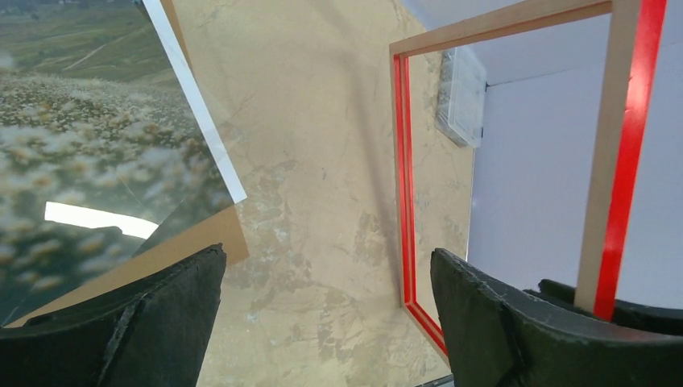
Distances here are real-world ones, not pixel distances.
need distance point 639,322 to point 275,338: approximately 35.9 centimeters
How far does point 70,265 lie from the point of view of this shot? approximately 27.9 centimeters
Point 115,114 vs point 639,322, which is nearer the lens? point 639,322
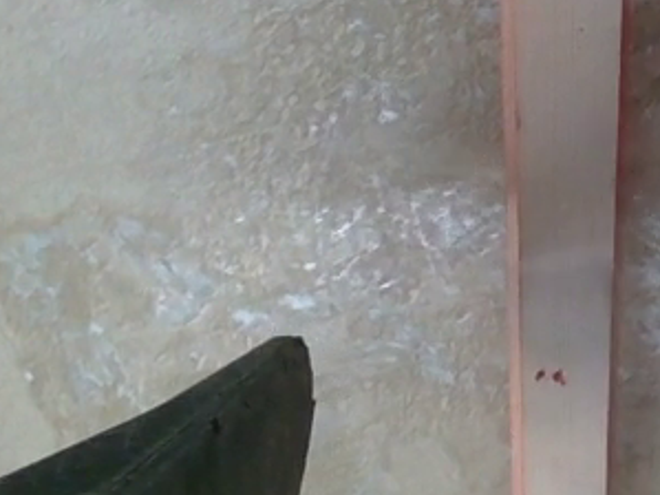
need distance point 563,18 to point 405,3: approximately 2.8 centimeters
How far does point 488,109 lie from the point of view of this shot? approximately 16.3 centimeters
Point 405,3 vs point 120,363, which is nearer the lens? point 405,3
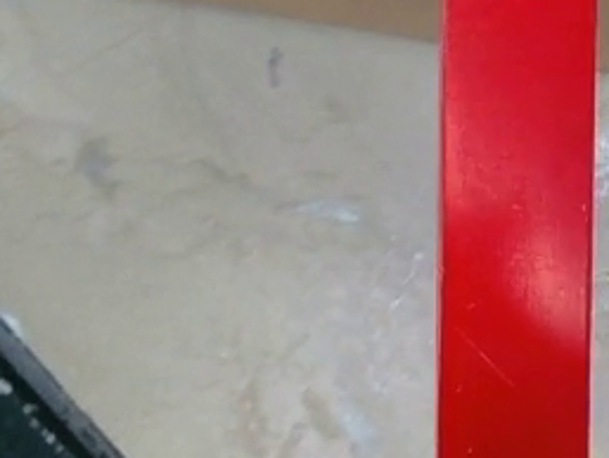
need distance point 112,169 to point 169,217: approximately 2.8 centimeters
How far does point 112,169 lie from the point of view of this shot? approximately 37.7 centimeters
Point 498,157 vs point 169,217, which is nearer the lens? point 498,157
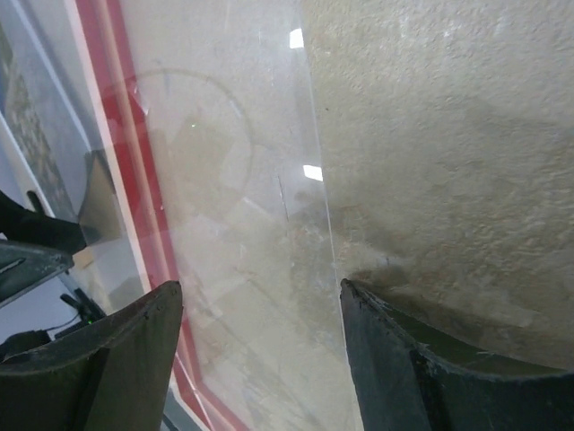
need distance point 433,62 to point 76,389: approximately 10.6 centimeters
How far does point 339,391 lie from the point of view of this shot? approximately 18.4 centimeters
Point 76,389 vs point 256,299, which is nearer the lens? point 76,389
